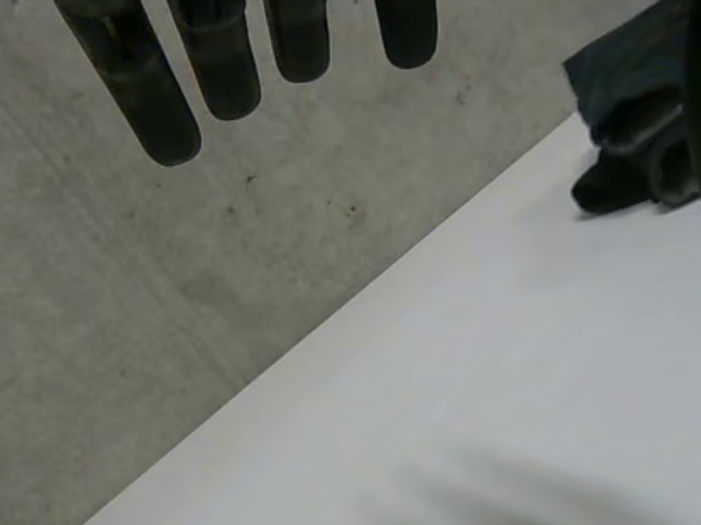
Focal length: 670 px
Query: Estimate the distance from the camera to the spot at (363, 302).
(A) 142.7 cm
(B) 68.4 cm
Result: (B)
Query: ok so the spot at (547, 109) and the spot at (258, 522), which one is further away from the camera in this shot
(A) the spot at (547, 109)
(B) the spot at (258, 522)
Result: (A)
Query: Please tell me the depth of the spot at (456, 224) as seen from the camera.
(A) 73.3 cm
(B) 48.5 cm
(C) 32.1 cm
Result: (A)
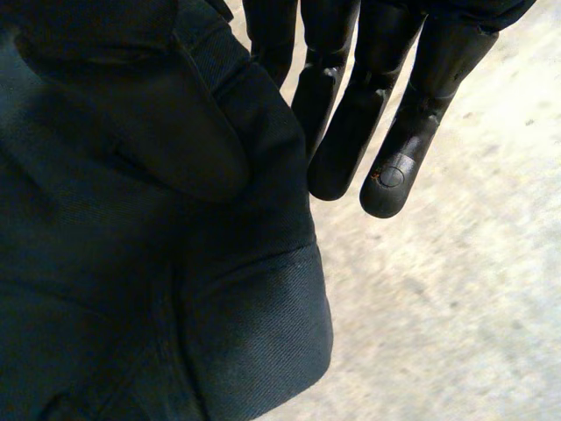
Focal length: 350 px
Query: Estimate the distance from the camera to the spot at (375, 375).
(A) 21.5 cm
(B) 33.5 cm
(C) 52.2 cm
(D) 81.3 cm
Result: (C)
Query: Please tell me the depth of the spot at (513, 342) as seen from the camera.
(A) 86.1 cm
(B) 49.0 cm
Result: (B)
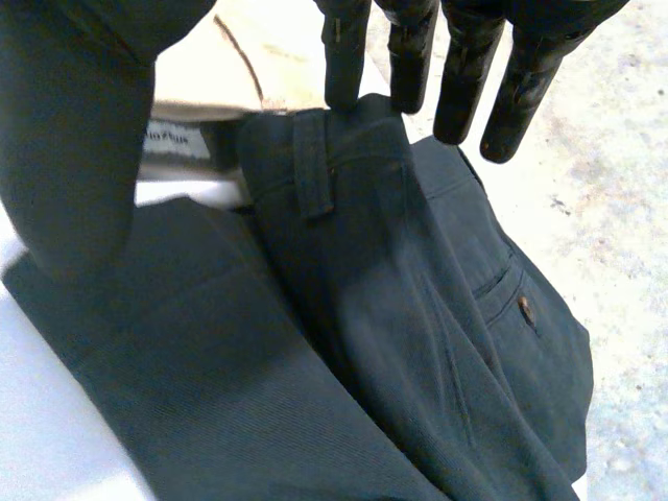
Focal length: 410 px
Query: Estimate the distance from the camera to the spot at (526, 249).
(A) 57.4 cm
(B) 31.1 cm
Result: (A)
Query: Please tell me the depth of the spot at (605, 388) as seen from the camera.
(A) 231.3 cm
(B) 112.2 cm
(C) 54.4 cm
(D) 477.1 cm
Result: (C)
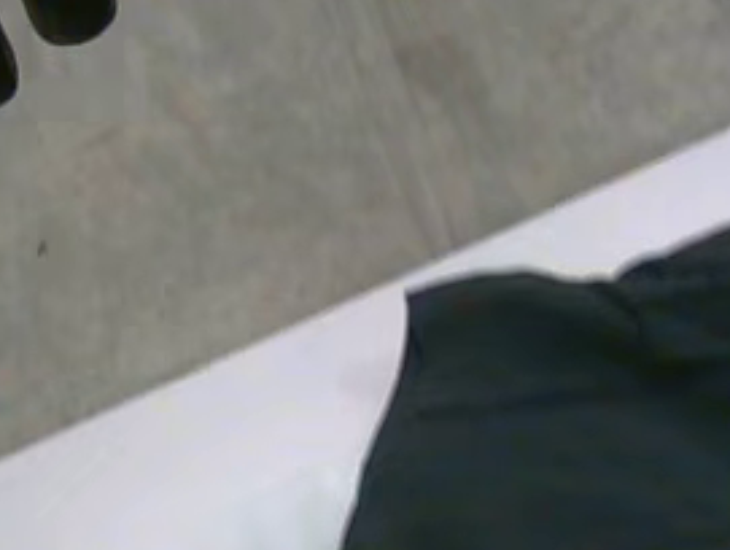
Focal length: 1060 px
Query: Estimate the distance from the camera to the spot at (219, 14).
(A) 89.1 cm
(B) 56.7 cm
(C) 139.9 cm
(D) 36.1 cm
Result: (B)
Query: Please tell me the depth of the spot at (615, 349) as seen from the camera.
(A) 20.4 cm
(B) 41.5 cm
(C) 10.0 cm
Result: (B)
